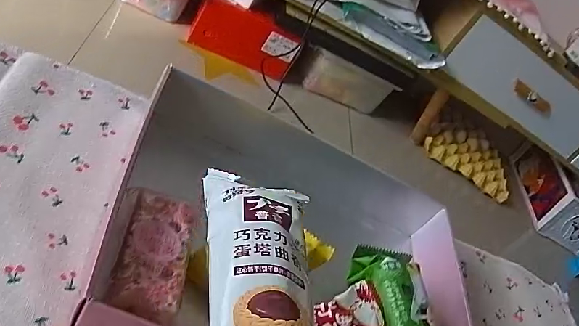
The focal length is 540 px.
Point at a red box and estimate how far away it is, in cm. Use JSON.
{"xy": [229, 30], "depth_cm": 106.2}
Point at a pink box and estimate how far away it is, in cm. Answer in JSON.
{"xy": [196, 125], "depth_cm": 38.1}
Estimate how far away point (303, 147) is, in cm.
39.7
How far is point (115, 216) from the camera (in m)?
0.258
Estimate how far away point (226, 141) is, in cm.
39.2
